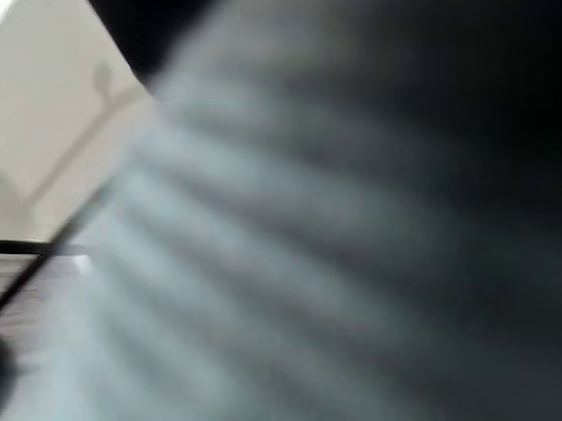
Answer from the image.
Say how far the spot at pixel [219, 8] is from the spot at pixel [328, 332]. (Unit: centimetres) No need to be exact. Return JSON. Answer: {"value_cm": 5}
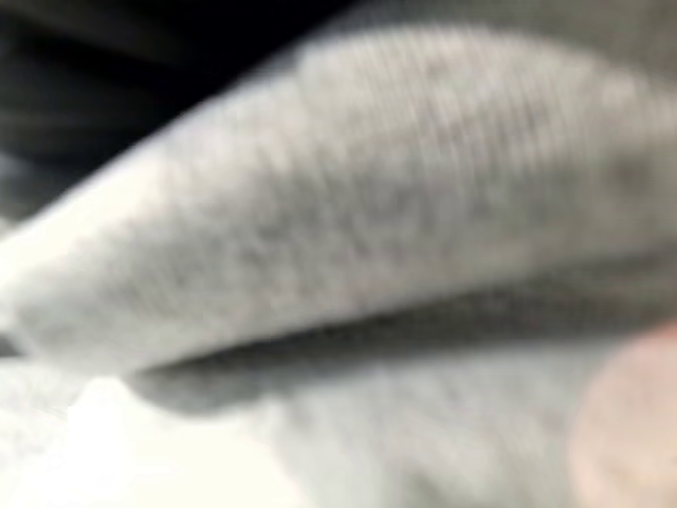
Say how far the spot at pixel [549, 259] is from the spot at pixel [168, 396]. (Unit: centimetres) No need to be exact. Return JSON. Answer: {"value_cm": 6}
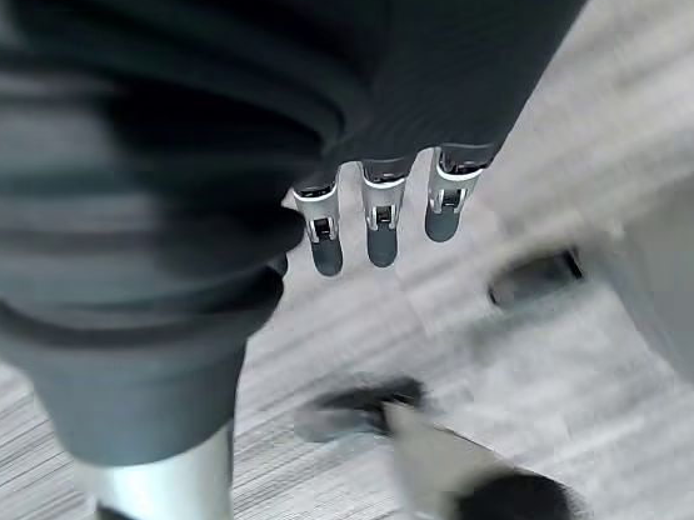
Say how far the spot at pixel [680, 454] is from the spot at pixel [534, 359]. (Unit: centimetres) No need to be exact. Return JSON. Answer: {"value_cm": 26}
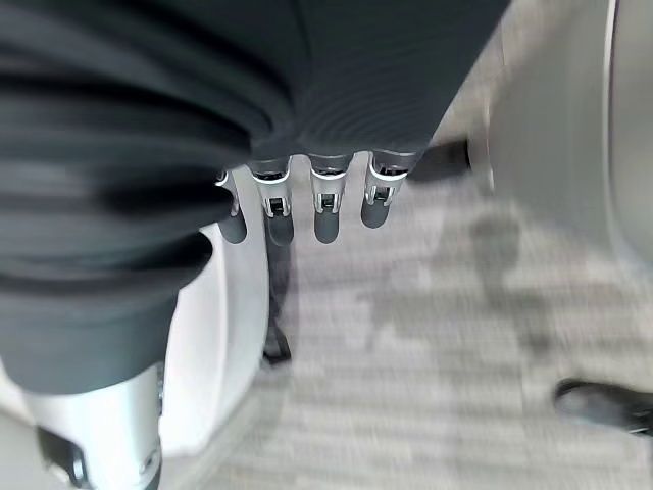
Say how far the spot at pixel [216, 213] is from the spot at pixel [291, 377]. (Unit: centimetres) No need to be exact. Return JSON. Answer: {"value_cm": 76}
